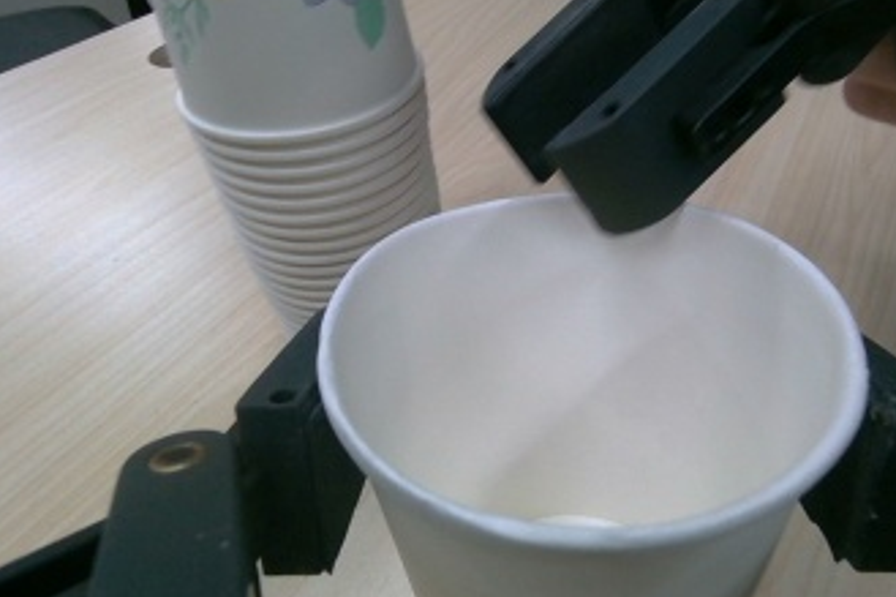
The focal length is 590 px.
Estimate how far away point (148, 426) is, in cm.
21.1
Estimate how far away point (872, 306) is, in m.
0.25
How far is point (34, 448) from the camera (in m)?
0.20
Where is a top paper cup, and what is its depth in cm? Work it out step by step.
Position in the image: (290, 44)
Edge pixels: (170, 49), (412, 49)
Apparent size = 412 - 170 = 242 px
Physical size ~ 6.2 cm
Distance = focal length * physical size / apparent size = 590 * 6.2 / 242 = 15.1 cm
